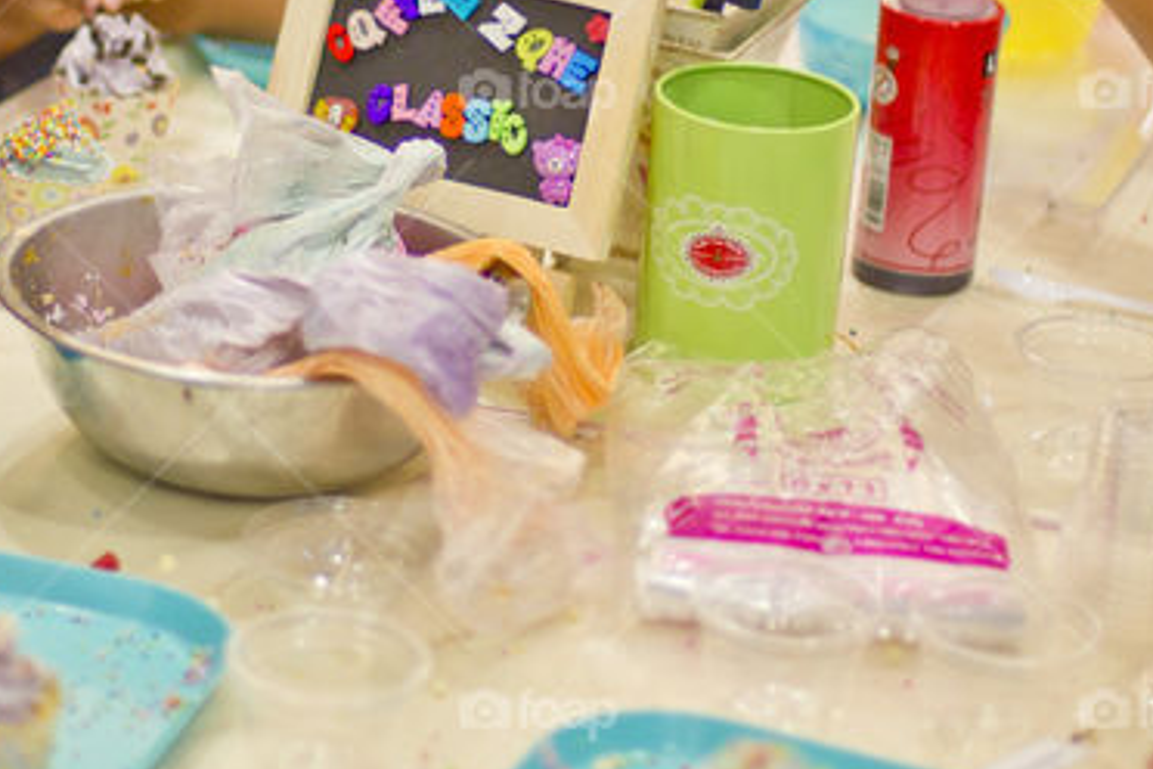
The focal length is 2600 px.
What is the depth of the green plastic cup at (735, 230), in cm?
156.0
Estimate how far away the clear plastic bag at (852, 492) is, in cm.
141.6
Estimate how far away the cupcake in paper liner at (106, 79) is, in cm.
182.7
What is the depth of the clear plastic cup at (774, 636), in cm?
130.4
